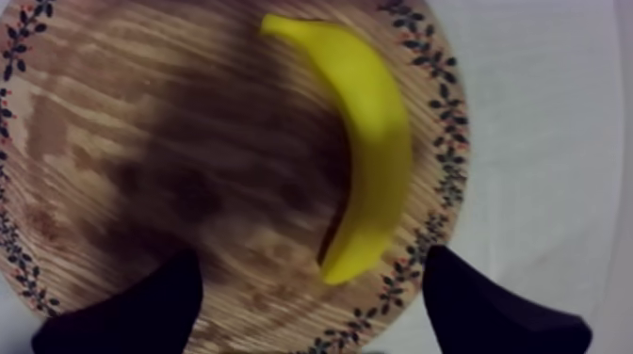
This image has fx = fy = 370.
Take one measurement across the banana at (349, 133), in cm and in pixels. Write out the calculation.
True span ≈ 12.5 cm
Endpoints: (321, 21), (380, 257)
Span in the image = √((380 - 321)² + (257 - 21)²) = 243 px
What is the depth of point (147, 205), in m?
0.18
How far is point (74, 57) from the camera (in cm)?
14.9
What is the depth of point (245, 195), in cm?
19.5
